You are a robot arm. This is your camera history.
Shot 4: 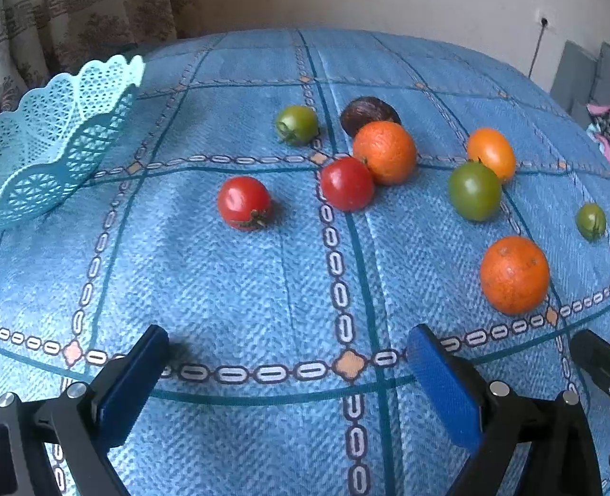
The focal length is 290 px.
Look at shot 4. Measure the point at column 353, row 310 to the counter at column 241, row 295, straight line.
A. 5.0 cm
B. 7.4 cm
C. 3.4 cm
A
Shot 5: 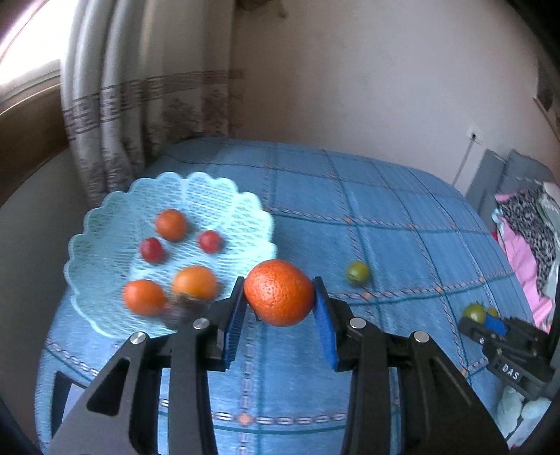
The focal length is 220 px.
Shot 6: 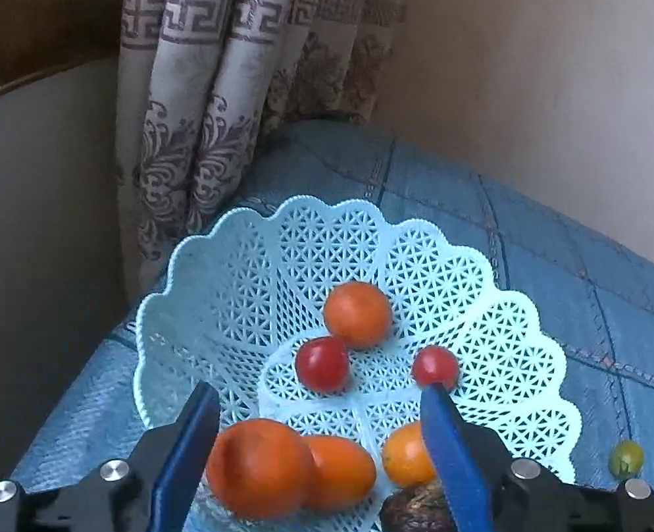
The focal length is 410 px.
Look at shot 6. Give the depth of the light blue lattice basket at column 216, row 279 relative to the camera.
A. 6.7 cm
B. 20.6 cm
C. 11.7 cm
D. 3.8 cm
B
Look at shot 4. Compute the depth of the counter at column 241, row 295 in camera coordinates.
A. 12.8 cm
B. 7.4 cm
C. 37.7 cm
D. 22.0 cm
A
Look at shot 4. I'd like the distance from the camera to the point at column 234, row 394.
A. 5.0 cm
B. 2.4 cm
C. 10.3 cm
C
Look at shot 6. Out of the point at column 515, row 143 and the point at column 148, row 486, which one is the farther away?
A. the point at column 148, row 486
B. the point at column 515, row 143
B
